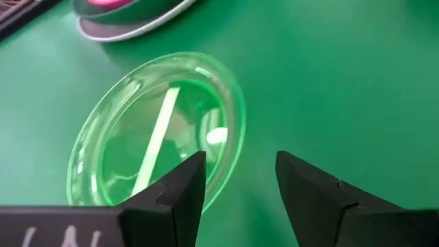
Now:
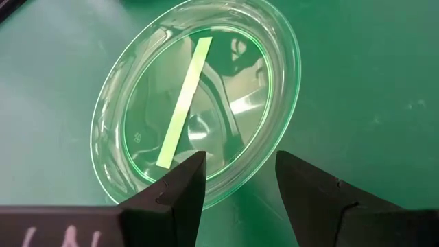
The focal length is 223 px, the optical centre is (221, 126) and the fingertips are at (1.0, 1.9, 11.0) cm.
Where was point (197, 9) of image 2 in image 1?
[163, 66]
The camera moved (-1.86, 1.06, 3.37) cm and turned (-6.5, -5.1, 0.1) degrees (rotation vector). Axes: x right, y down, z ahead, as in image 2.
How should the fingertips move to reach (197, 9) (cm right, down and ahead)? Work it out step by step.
In image 1: (163, 66)
Lens distortion: small
Corrected for the turn = (163, 66) rotated by (6.5, 5.1, -0.1) degrees = (182, 39)
Disparity in y = 39 - 9 = 30 px
Pixels from centre = 39 - 126 = -87 px
Depth = (focal length * move down - pixels from centre * move ahead) / disparity = (223 * 1.06 - (-87) * 3.37) / 30 = (236.38 - (-293.19)) / 30 = 529.57 / 30 = 17.7 cm
Right of the camera = (x - centre x) * depth / focal length = (197 - 221) * 17.7 / 223 = -1.9 cm
Down from the camera = (y - centre y) * depth / focal length = (9 - 126) * 17.7 / 223 = -9.3 cm
Offset = (right, down, depth) - fingertips = (-1.9, -9.3, 17.7) - (1.0, 1.9, 11.0) = (-2.9, -11.2, 6.7) cm
Between the fingers? no
